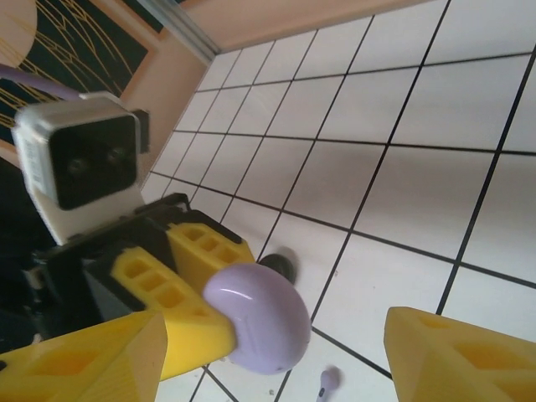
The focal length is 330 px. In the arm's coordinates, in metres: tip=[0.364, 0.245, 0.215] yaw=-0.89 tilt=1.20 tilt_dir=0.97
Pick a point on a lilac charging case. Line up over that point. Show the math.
Lilac charging case: pixel (263, 305)
Where the gripper would land: (455, 393)
Error right in the picture ~ -0.019 m
Error up in the picture ~ 0.015 m
Picture right, in the arm's axes = (cos(yaw), sin(yaw)) = (cos(-0.89), sin(-0.89)) = (0.629, -0.777)
Picture up, in the arm's axes = (-sin(yaw), cos(yaw)) = (0.777, 0.629)
Move = error right * picture right + error up * picture up = -0.019 * (0.629, -0.777) + 0.015 * (0.777, 0.629) = (0.000, 0.024) m
New position = tip + move = (0.364, 0.245) + (0.000, 0.024) = (0.364, 0.269) m
Distance to move = sqrt(0.000**2 + 0.024**2) = 0.024 m
Lined up already (within 0.02 m)? 0.024 >= 0.02, so no
